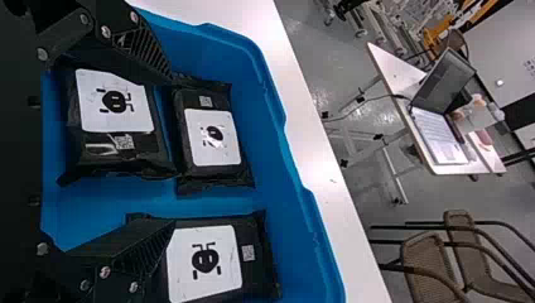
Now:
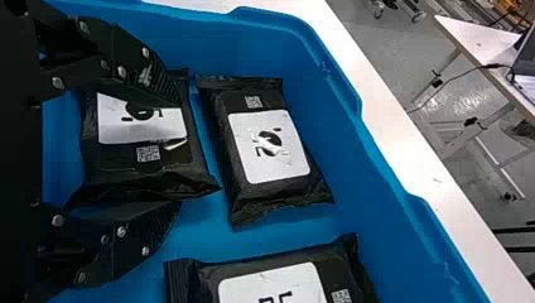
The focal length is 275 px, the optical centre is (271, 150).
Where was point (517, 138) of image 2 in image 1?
[409, 155]
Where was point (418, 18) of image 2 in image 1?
[360, 34]
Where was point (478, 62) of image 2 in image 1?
[391, 91]
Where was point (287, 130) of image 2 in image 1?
[228, 128]
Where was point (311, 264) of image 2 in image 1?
[230, 226]
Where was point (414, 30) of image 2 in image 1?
[355, 44]
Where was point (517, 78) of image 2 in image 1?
[414, 110]
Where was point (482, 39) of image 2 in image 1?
[398, 72]
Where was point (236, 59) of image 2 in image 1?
[196, 62]
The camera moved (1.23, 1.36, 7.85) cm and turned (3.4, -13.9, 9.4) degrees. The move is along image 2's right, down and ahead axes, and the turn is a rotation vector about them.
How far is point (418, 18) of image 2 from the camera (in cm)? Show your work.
Match in image 1: (360, 34)
Lens distortion: small
With the camera's turn undone = (360, 34) rotated by (-3.4, 13.9, -9.4) degrees = (416, 22)
Shift in y = 22 - 18 = 4 px, too small to triangulate
Depth by eye ≈ 293.4 cm
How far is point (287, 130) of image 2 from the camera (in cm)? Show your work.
Match in image 1: (228, 128)
Lens distortion: small
With the camera's turn undone = (228, 128) rotated by (-3.4, 13.9, -9.4) degrees = (293, 146)
Shift in y = 146 - 130 = 16 px
Pixels from centre = 146 - 150 = -4 px
Depth = (focal length · move down - pixels from centre · move ahead) / shift = (275 · 1.36 - (-4) · 7.85) / 16 = (374 - (-31.4)) / 16 = 405.4 / 16 = 25.3 cm
